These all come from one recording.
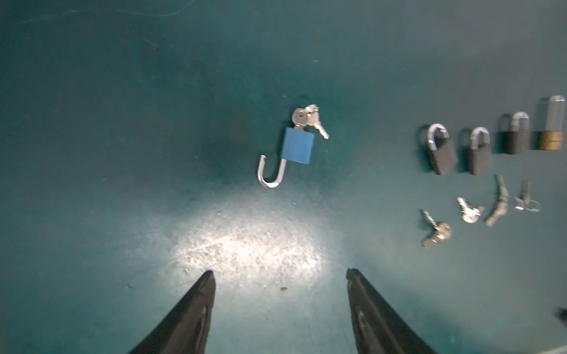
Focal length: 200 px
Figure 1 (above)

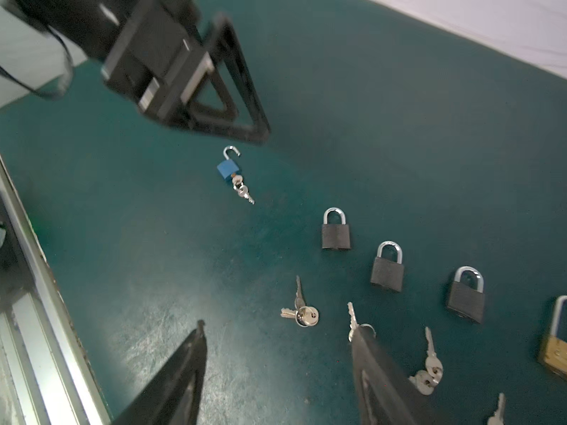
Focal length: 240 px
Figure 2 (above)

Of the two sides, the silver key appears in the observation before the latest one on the right.
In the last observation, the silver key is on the right.
